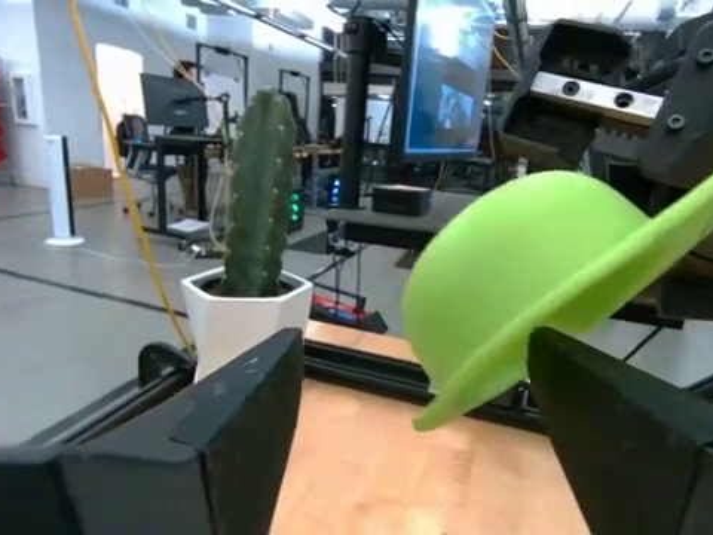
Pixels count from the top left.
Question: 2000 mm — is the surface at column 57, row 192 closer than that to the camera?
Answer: no

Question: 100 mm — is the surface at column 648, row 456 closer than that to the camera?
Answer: yes

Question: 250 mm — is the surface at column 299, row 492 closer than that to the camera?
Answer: no

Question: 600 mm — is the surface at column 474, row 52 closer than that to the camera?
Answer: no

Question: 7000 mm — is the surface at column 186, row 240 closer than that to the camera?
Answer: yes

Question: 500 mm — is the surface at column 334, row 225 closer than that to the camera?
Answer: no

